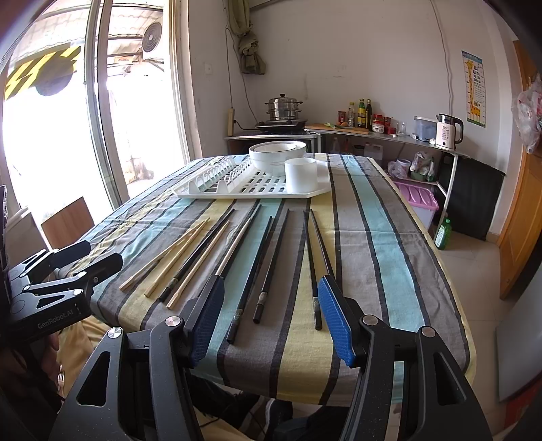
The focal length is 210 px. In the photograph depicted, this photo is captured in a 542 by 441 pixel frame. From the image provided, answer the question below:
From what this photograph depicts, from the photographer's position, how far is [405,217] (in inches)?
13.03

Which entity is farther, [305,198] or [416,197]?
[416,197]

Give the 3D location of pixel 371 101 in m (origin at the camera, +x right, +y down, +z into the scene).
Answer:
(0.834, -1.028, 1.323)

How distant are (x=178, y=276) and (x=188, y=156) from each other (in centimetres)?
136.3

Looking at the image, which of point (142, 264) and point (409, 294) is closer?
point (409, 294)

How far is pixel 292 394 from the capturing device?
14.3cm

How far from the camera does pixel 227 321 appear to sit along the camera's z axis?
19.5cm

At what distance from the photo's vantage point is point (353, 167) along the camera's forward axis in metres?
0.590

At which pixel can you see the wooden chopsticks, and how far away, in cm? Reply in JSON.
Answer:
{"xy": [175, 261], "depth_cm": 28.0}

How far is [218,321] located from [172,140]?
1.560 meters

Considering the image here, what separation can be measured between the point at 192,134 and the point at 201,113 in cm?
16.3

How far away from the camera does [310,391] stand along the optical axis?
0.140 metres

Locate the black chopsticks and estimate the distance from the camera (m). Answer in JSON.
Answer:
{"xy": [271, 265], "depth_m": 0.262}

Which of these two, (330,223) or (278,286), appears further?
(330,223)

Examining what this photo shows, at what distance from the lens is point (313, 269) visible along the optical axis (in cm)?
25.1

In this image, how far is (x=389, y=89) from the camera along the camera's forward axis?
120.0 cm

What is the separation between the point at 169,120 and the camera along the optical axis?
4.230ft

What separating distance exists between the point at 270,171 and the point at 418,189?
1.429 metres

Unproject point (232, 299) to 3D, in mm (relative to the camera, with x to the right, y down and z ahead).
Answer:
(-41, 79, 221)
